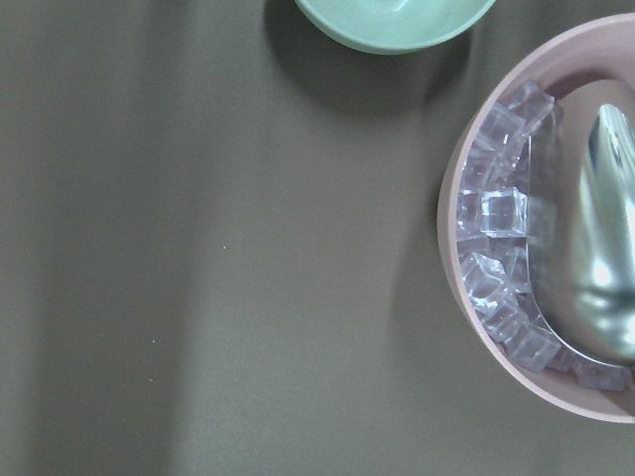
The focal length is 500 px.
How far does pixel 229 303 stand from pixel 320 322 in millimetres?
60

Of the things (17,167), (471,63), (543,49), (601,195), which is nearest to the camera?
(543,49)

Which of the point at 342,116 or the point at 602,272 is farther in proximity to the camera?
the point at 342,116

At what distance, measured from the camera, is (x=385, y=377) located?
327 millimetres

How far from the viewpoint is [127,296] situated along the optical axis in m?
0.312

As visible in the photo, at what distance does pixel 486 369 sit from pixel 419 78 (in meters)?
0.197

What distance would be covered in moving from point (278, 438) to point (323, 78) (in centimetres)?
23.4

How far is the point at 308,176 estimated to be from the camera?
1.050 ft

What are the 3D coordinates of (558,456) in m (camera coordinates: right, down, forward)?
(0.163, 0.148, 0.338)

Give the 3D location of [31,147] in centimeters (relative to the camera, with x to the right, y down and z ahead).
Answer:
(-17.7, -5.6, 30.4)

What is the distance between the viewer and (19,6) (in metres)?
0.302

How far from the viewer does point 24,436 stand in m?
0.307

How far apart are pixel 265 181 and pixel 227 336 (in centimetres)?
10.3

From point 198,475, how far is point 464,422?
178 mm

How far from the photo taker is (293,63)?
12.49 inches

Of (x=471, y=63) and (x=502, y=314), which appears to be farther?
(x=471, y=63)

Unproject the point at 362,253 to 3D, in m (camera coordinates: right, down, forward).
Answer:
(0.029, 0.010, 0.324)

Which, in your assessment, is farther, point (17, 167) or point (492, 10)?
point (492, 10)

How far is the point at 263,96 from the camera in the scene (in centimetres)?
31.6

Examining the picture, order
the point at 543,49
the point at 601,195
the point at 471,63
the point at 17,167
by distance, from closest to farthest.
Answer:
1. the point at 543,49
2. the point at 601,195
3. the point at 17,167
4. the point at 471,63

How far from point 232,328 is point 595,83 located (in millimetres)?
252

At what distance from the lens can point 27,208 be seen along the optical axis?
30.5 cm

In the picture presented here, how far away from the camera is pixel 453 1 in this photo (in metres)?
0.296
